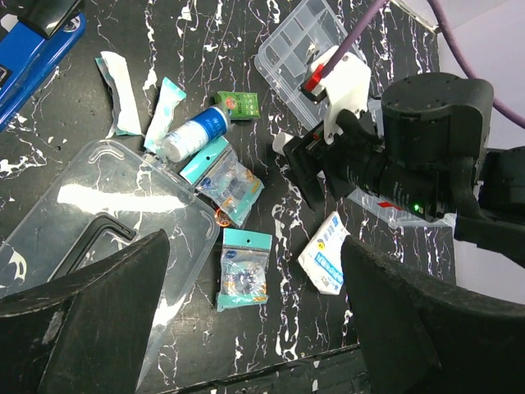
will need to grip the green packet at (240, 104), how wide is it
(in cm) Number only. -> 3.6
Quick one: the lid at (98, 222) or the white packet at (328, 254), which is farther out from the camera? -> white packet
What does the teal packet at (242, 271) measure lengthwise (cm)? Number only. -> 9.1
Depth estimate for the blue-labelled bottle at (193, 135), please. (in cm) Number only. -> 35.0
